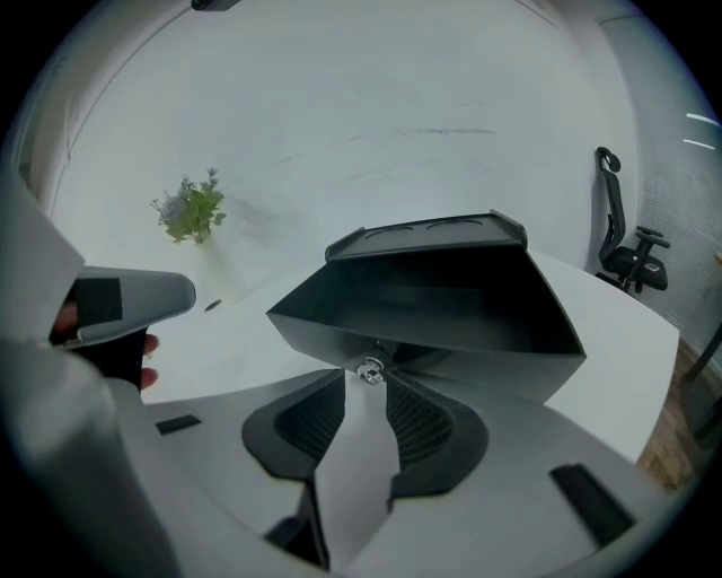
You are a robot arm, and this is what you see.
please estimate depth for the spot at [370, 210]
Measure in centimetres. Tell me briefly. 46.9 centimeters or so.
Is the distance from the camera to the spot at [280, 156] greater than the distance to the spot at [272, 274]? No
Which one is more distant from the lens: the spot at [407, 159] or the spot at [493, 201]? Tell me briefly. The spot at [493, 201], I'd say.
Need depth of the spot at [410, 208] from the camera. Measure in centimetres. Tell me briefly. The spot at [410, 208] sits about 48.0 centimeters away.
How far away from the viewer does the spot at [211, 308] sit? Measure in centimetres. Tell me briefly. Somewhere near 39.7 centimeters.
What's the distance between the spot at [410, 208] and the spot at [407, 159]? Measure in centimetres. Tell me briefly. Somewhere around 14.3 centimeters.
